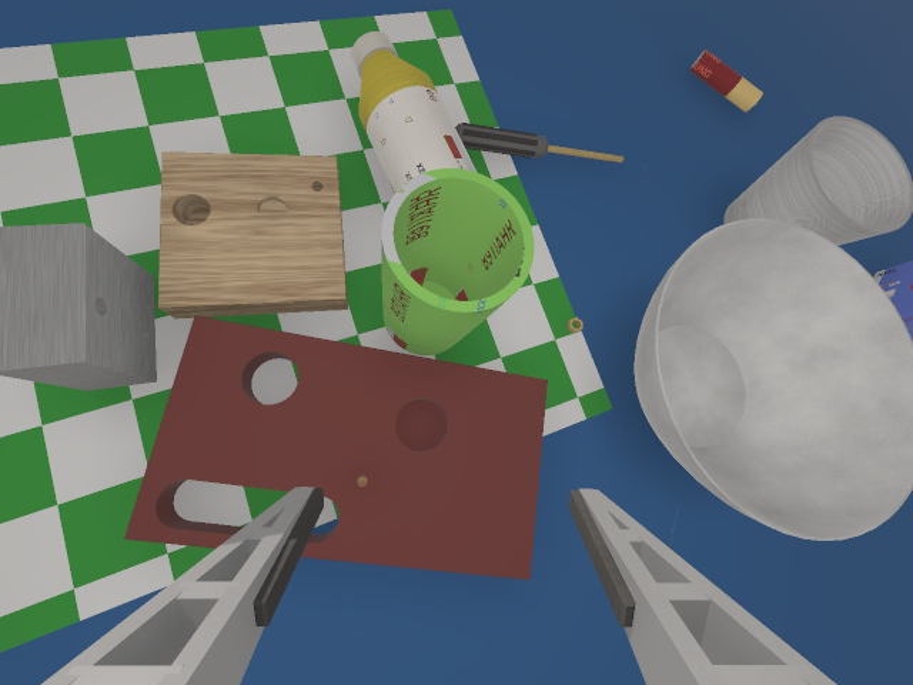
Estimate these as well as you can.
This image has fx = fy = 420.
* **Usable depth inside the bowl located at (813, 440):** 8.0 centimeters
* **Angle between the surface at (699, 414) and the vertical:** 90°
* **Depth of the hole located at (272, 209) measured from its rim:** 0.3 centimeters
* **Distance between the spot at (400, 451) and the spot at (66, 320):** 16.6 centimeters
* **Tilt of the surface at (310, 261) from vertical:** 90°
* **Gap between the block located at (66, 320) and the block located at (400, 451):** 1.7 centimeters
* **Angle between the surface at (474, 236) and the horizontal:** 88°
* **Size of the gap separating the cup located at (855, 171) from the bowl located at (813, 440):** 2.7 centimeters
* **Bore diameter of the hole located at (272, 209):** 1.7 centimeters
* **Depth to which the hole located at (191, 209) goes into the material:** 1.9 centimeters
